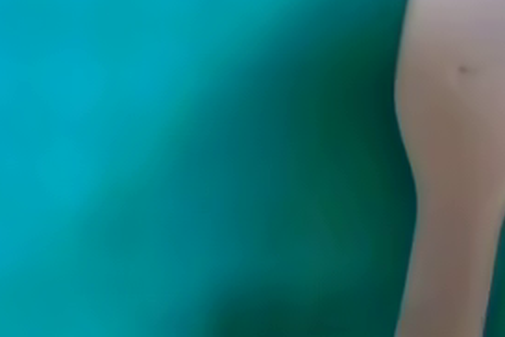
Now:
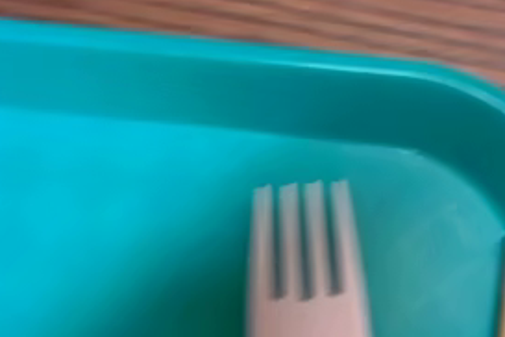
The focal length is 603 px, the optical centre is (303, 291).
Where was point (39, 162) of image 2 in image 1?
out of view
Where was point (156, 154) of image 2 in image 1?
out of view
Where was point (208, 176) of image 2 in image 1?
out of view
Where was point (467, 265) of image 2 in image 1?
out of view
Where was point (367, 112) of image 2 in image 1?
out of view
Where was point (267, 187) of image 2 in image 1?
out of view
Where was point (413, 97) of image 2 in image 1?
out of view
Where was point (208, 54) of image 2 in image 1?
out of view
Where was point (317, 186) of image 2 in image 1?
out of view
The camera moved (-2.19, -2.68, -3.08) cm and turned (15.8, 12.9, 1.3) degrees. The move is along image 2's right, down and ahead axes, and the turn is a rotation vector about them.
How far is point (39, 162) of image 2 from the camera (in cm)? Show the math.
Same point in image 1: out of view, so can't triangulate
Depth by eye ≈ 13.6 cm
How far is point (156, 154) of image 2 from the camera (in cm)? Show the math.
Same point in image 1: out of view, so can't triangulate
Depth by eye ≈ 13.6 cm
